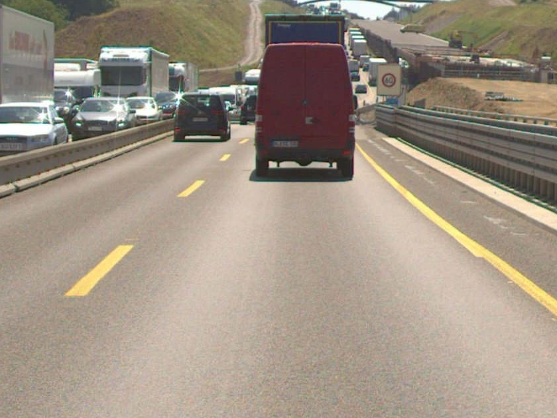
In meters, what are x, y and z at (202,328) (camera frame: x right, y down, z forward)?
(-0.51, 0.80, 15.36)

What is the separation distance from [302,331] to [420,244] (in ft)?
30.3

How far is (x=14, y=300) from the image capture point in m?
17.3

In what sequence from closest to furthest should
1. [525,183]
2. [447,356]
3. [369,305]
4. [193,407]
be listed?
[193,407], [447,356], [369,305], [525,183]

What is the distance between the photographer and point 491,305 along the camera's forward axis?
17236 mm

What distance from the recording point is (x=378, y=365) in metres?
13.3

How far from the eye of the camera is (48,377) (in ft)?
41.3

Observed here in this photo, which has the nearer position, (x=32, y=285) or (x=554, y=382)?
(x=554, y=382)

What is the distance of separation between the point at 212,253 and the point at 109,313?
20.5 ft

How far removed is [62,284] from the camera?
61.6ft

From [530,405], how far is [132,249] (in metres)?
11.9

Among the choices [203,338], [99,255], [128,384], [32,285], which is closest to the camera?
[128,384]

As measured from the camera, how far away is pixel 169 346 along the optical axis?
563 inches

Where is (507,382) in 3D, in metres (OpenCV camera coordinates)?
(1.26, 0.95, 12.51)

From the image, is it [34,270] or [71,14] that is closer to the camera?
[34,270]

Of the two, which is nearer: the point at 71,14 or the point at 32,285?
the point at 32,285

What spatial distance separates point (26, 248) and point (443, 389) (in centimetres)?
1162

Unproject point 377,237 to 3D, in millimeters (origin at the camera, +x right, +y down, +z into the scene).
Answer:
(1126, 315, 25763)

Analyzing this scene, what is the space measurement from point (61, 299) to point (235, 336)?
2926mm

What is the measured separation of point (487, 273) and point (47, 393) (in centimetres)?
905

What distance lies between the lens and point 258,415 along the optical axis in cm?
1123

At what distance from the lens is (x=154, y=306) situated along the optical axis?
55.6 feet

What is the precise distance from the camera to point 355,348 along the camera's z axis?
47.0 ft
